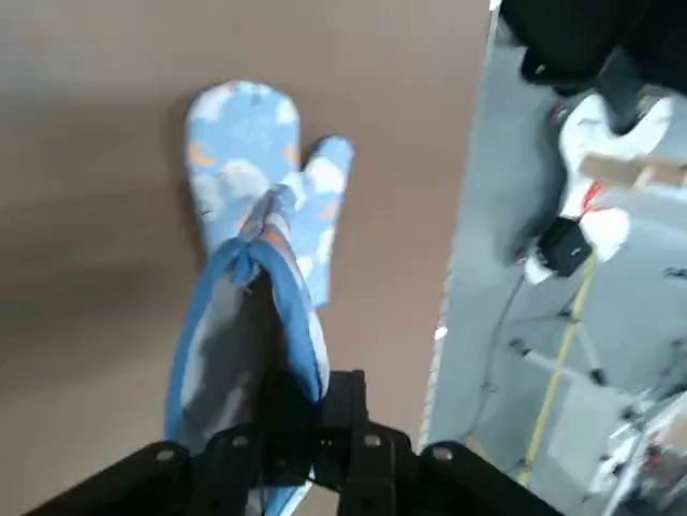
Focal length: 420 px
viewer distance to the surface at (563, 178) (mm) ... 1952
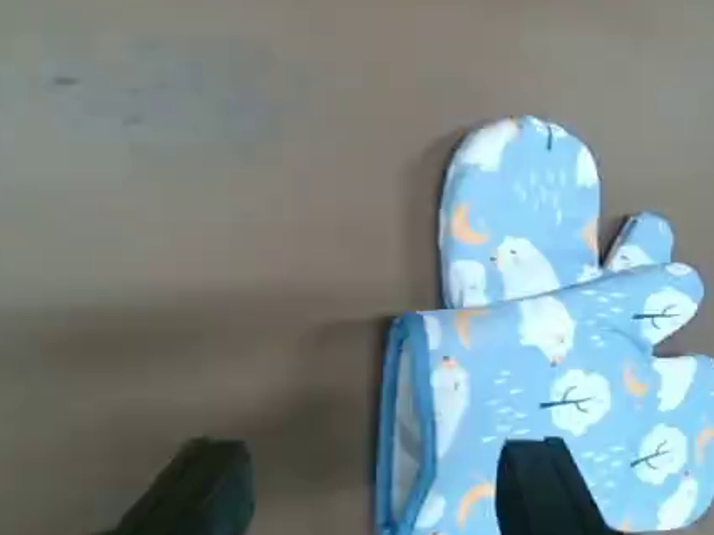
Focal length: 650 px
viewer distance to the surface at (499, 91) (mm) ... 369
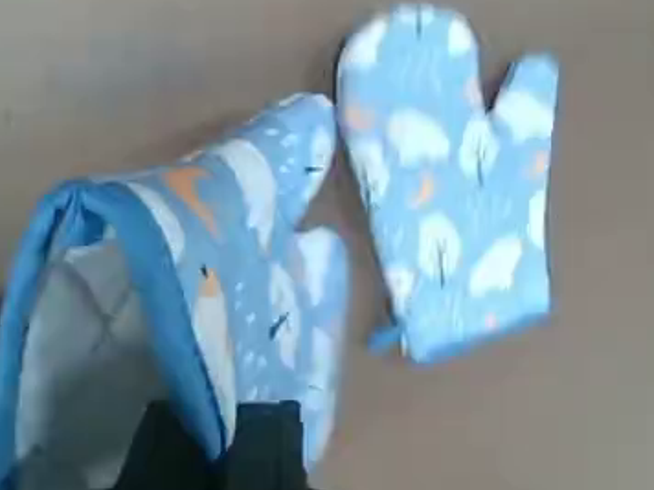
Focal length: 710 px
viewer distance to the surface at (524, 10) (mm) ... 527
